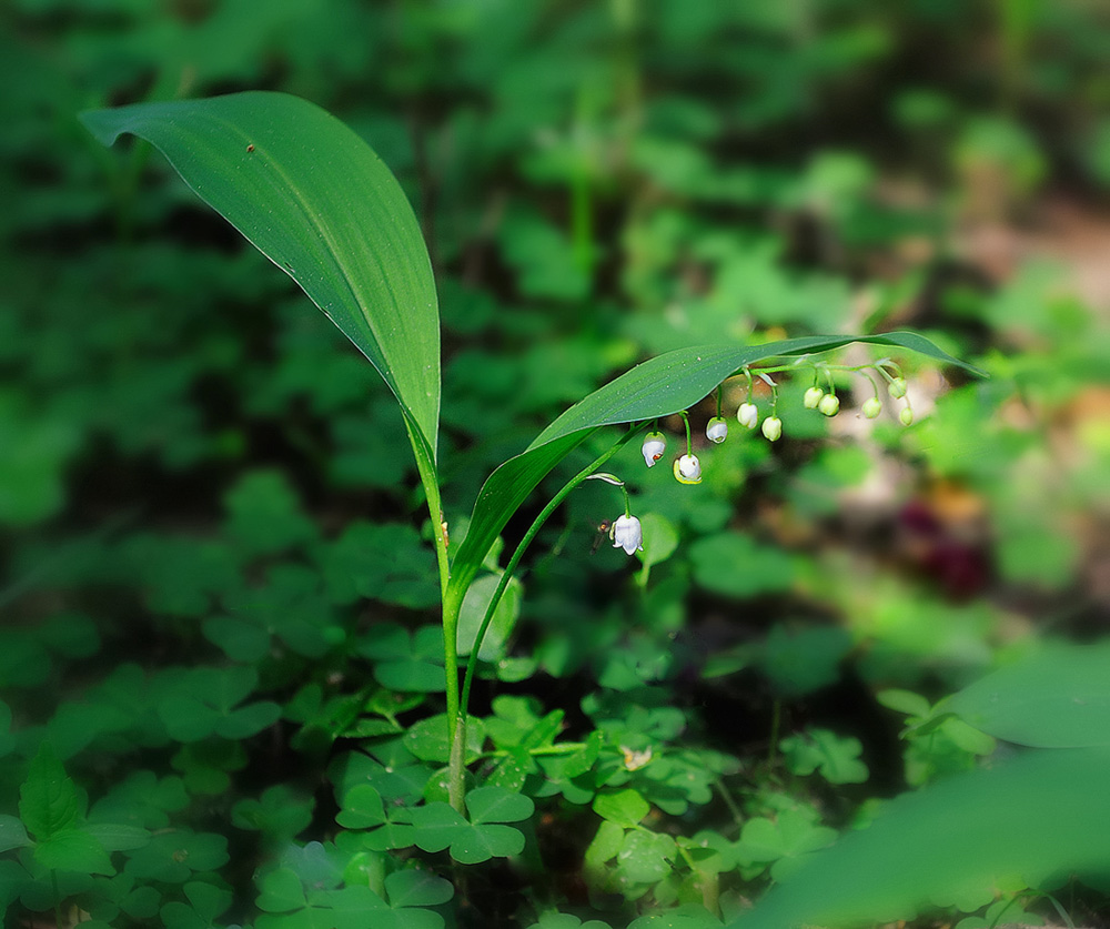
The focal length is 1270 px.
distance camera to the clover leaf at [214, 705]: 370 mm
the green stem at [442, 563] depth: 318 mm
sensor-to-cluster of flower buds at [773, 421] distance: 320 mm
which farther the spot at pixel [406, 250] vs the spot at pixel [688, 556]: the spot at pixel [688, 556]
